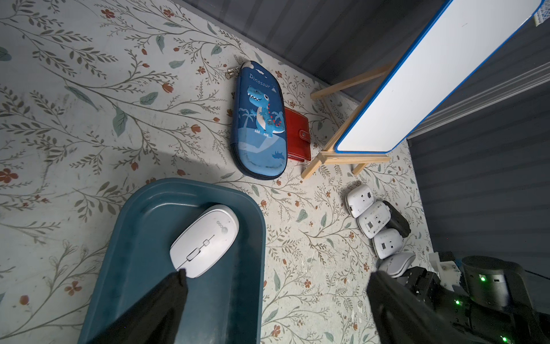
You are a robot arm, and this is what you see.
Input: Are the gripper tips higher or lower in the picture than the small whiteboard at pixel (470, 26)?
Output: lower
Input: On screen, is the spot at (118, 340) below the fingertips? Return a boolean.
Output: true
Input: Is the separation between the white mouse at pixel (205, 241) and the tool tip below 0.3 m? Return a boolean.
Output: true
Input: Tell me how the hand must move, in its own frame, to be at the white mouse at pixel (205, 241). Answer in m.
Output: 0.089 m left, then 0.099 m down, then 0.121 m forward
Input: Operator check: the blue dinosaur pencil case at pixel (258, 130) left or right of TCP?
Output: left
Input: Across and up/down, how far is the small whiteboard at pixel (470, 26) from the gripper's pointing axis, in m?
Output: 0.261 m right, then 0.134 m up
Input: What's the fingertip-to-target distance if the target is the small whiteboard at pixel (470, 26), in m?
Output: 0.383 m
